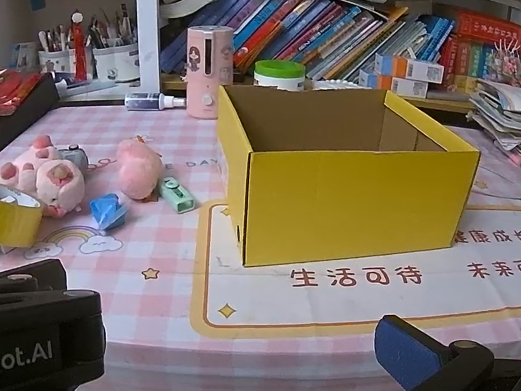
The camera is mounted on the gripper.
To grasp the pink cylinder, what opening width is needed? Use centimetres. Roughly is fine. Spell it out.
eight centimetres

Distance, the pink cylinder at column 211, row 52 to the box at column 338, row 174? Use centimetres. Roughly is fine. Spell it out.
forty-two centimetres

